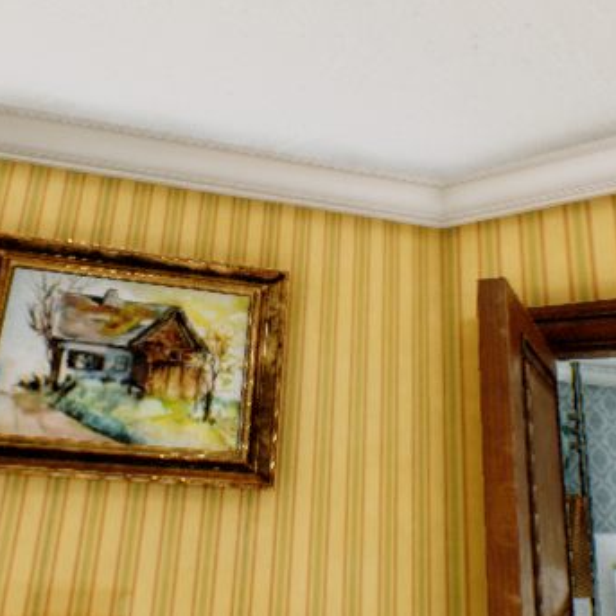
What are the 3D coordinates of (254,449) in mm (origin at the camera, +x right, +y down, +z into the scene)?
(-245, 621, 2559)

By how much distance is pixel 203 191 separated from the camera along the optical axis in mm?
2815

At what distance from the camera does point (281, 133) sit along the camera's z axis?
8.88 ft

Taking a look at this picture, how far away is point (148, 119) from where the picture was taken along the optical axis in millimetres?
2631

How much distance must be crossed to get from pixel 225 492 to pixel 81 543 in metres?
0.61

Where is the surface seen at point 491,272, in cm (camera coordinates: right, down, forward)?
(90, -19, 291)

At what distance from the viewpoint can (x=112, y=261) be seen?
258 cm

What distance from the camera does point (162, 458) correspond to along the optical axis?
2444 millimetres

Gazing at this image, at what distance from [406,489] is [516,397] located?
124 centimetres

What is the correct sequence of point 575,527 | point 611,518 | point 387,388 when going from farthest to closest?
point 611,518 > point 575,527 > point 387,388

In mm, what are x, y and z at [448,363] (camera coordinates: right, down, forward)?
(690, 270, 2925)

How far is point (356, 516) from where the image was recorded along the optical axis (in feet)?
8.67

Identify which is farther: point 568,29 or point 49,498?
point 49,498

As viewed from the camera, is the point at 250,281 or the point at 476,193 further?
the point at 476,193

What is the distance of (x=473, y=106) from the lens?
2445mm

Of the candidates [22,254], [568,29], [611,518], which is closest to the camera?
[568,29]

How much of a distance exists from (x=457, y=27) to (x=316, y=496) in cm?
198

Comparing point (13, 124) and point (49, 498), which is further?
point (13, 124)

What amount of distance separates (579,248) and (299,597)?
1975 millimetres

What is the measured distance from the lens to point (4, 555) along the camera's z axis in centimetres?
224

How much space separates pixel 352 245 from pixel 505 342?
1.45 m

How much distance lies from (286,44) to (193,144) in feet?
2.64

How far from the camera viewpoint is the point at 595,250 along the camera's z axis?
264 cm
